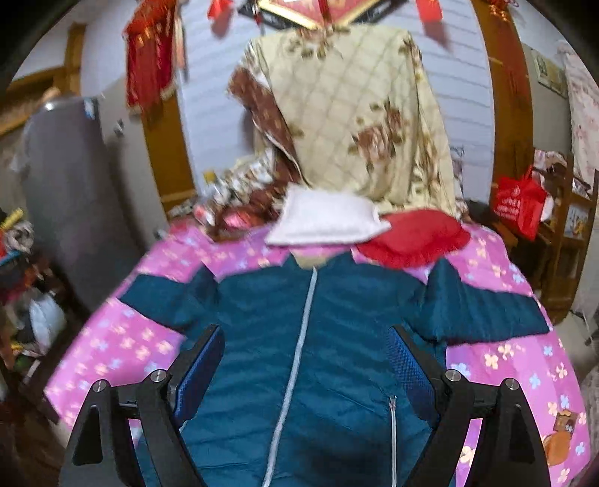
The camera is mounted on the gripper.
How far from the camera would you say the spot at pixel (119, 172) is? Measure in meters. 1.266 meters.
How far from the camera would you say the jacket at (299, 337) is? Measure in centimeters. I'd estimate 44.7 centimeters.
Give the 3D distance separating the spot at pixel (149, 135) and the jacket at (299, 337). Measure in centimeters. Roughly 151.2 centimeters in a straight line.
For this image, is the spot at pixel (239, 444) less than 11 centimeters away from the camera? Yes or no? no
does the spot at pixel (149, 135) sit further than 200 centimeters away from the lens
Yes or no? no
